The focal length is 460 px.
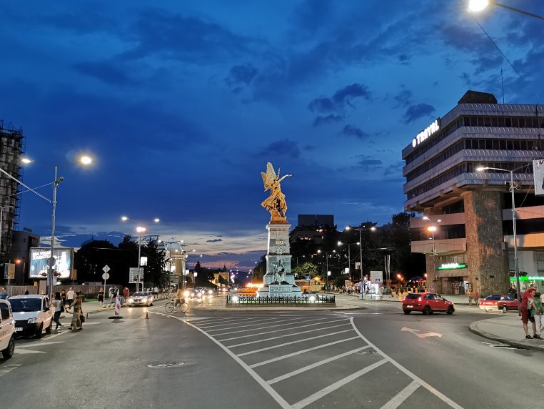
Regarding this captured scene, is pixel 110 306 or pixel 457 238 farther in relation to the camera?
pixel 457 238

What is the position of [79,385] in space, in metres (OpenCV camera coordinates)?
(-3.81, 3.59, 9.15)

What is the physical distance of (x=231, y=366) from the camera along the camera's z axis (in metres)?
11.0

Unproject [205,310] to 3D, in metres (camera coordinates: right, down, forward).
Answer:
(-5.24, 8.35, 36.13)

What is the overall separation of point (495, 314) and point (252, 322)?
697 inches

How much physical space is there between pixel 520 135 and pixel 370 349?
61.7 m

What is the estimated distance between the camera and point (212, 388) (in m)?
8.69

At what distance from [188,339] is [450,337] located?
9.80 meters

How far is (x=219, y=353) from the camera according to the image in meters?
13.1

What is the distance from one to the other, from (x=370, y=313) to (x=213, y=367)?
22.3 metres

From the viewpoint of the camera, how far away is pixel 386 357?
12138 millimetres

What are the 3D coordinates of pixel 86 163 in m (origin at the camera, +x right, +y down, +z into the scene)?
(-9.90, -2.18, 24.70)

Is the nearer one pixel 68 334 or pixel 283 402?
pixel 283 402

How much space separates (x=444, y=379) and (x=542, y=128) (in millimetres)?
66990

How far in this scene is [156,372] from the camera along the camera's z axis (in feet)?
34.1

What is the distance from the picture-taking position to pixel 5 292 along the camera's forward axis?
32575 mm

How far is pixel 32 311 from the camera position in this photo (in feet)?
61.2

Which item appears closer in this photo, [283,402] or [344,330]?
[283,402]

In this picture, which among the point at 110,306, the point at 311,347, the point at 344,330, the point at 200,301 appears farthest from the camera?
the point at 200,301

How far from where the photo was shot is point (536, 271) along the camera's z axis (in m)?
63.3

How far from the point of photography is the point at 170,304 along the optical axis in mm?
36496

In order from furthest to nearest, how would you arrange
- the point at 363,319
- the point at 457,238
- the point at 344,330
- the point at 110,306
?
the point at 457,238, the point at 110,306, the point at 363,319, the point at 344,330

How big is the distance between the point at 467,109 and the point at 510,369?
6110cm
